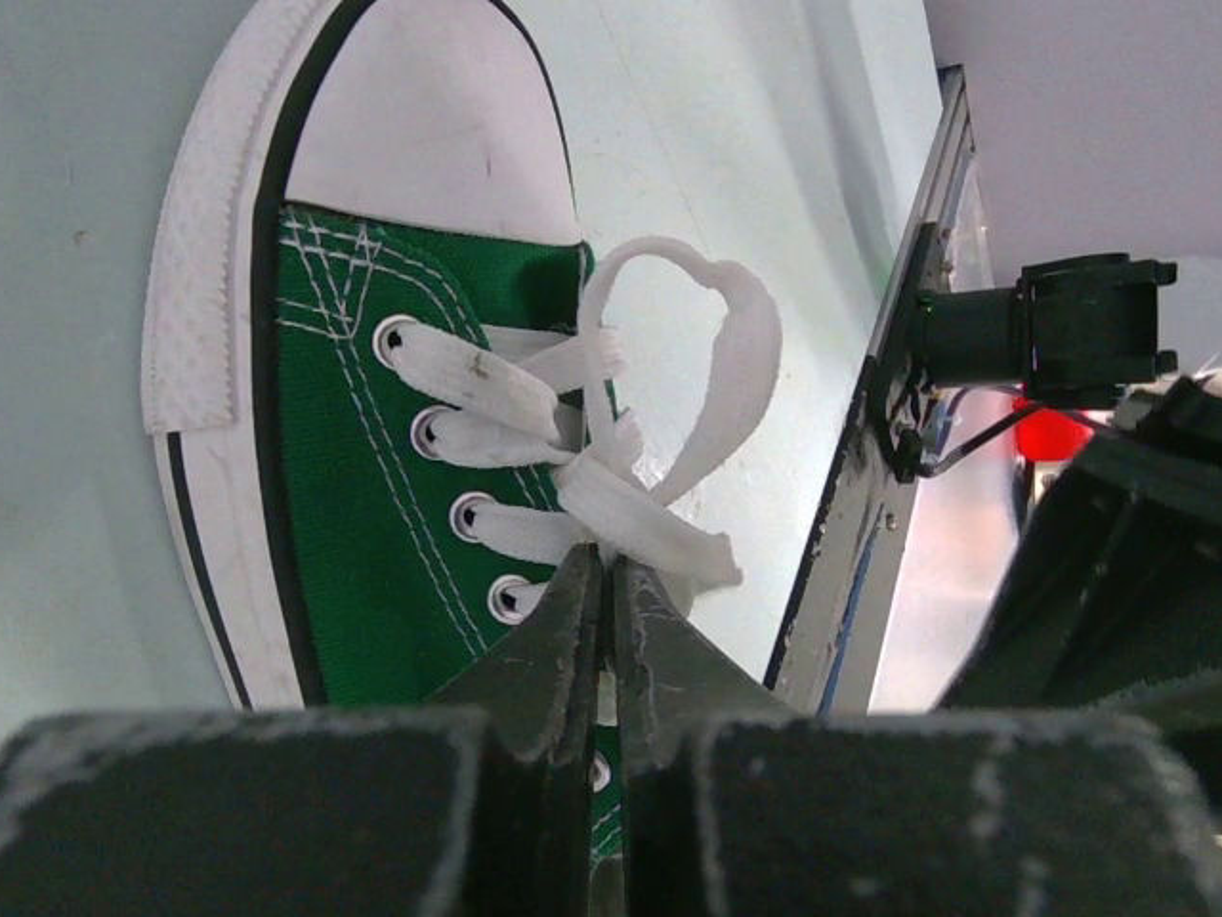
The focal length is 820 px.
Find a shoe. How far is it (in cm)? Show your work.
Position in the image: (392, 469)
Edges: (144, 354), (776, 354)
Apparent span = 776 - 144 = 632 px
Actual span ≈ 11.2 cm
Distance = focal length × actual span / apparent span = 820 × 11.2 / 632 = 14.5 cm
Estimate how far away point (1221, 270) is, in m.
0.42
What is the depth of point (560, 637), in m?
0.10
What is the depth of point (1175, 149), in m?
0.69
